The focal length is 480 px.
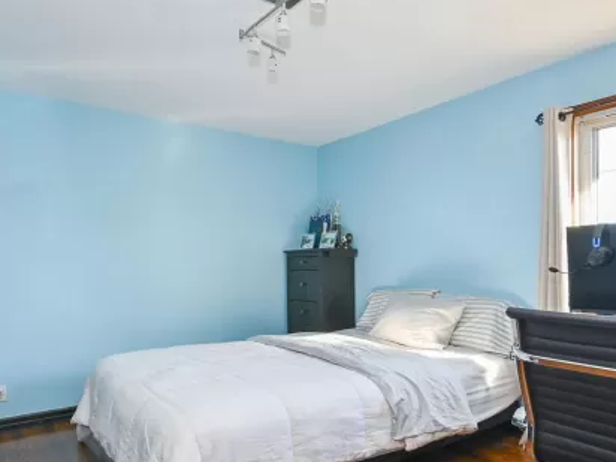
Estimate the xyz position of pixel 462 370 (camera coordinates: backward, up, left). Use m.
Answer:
(-2.56, -0.78, -0.87)

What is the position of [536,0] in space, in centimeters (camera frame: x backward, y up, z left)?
(-229, 109, -109)

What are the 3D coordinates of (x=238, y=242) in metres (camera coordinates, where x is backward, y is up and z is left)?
(-4.47, -0.13, 0.63)

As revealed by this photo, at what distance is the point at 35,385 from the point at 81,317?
55cm

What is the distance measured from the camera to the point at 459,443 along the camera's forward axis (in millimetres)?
2805

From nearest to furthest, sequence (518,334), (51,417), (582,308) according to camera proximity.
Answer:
(518,334), (582,308), (51,417)

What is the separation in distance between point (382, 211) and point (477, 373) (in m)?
1.97

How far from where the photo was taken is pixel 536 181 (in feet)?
9.99

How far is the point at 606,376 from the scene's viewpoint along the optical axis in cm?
137

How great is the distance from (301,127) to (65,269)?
7.46ft

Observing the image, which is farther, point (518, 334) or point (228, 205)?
point (228, 205)

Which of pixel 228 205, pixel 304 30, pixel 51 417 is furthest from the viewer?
pixel 228 205

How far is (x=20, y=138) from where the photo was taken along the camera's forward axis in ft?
11.5

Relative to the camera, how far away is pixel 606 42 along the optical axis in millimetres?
2722

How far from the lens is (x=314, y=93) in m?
3.54

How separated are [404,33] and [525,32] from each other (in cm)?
66

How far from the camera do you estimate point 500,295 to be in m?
3.24

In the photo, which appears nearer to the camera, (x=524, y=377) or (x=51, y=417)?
(x=524, y=377)

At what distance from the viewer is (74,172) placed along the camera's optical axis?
3698 millimetres

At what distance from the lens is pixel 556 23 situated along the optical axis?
2500 millimetres

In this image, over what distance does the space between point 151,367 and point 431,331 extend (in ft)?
5.74

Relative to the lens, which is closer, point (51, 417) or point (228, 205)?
point (51, 417)

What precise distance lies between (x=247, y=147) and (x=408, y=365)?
9.29ft
